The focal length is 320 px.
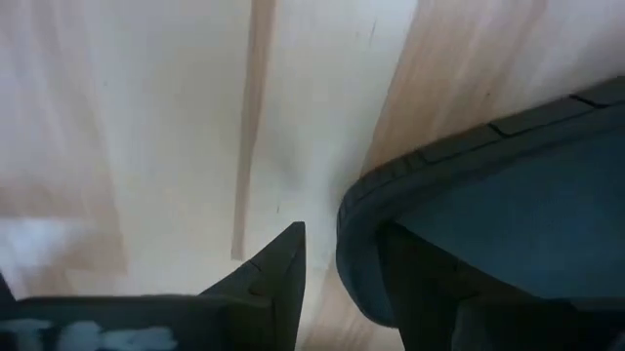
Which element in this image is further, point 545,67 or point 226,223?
point 226,223

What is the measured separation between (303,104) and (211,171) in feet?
0.13

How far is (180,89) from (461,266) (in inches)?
3.58

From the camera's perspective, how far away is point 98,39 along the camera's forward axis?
0.09m

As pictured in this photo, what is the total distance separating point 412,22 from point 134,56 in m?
0.08

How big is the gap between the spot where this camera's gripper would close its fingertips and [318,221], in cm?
1.9

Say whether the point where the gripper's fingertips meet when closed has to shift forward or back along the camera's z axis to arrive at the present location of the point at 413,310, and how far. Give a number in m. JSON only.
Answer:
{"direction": "back", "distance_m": 0.030}

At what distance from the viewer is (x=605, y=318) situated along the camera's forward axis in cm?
3.6

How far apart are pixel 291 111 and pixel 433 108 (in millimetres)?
45

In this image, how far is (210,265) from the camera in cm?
13.9

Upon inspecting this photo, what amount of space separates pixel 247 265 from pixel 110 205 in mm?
80

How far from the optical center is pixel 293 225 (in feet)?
0.33

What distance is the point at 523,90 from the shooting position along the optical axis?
9.9cm

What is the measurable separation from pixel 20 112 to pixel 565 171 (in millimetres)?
179

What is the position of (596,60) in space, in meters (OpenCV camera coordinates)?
(0.085, -0.035, 0.094)

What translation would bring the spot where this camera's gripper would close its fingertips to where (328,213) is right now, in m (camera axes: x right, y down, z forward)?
(-0.004, -0.004, 0.015)

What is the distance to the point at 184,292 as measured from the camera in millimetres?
149

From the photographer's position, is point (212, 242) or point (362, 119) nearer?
point (362, 119)

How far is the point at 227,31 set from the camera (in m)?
0.09

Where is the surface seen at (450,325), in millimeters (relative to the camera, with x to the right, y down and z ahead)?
(27, 29, 62)

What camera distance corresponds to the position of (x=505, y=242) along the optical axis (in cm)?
12.5

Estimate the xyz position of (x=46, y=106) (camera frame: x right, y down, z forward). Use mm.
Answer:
(-83, -22, 98)

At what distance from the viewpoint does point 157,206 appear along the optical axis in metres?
0.12

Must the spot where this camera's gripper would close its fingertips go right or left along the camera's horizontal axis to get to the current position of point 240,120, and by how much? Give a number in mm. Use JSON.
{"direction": "left", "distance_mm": 34}

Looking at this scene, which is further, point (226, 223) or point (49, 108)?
point (226, 223)
